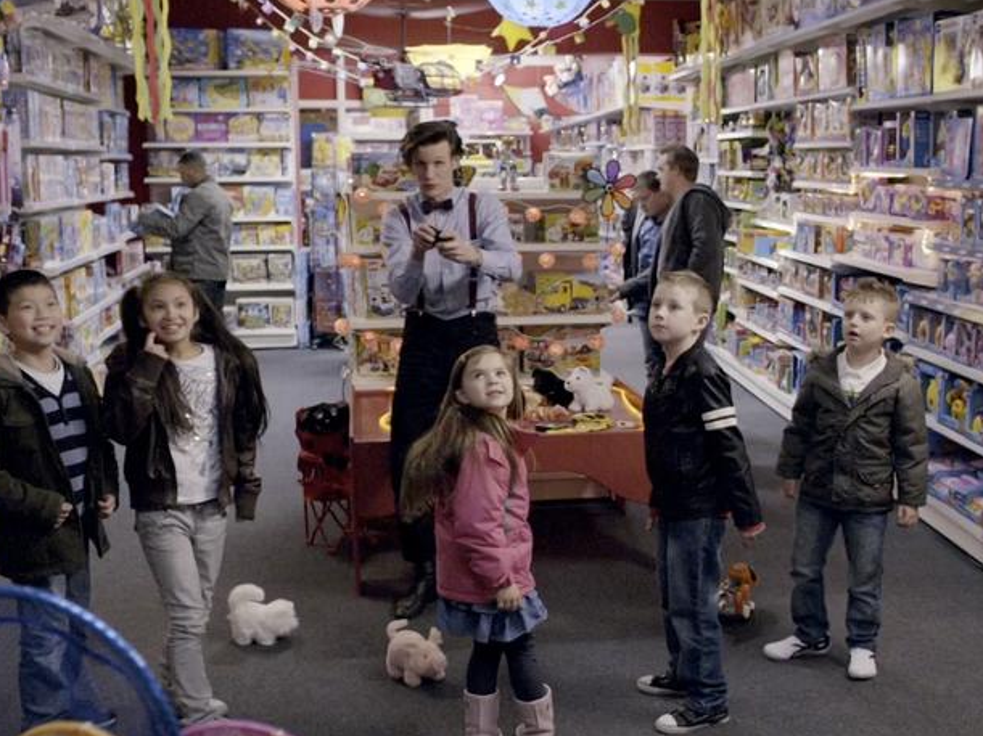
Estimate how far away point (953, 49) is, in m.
6.004
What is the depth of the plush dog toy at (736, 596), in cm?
474.2
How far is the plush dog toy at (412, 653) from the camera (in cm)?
415.2
